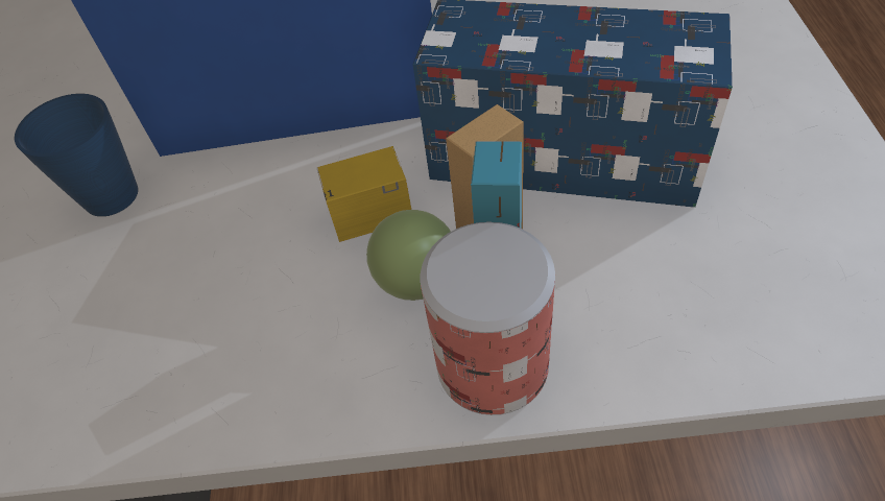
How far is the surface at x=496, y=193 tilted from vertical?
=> 0°
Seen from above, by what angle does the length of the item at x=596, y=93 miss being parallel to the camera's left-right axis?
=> 13°
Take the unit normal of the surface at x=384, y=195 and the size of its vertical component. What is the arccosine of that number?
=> 90°
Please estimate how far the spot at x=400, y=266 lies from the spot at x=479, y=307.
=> 107 millimeters
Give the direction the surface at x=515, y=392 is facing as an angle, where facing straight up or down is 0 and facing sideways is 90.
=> 90°
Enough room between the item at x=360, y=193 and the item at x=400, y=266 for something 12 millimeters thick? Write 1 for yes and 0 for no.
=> 1
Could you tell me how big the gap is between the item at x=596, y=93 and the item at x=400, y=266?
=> 69 millimeters
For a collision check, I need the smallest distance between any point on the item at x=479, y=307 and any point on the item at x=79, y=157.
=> 292 millimeters
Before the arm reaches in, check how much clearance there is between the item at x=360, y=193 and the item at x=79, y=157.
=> 163 millimeters
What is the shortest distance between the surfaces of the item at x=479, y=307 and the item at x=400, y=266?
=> 21 millimeters
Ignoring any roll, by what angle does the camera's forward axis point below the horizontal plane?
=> 52°
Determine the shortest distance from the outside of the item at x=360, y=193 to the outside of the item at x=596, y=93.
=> 24 millimeters
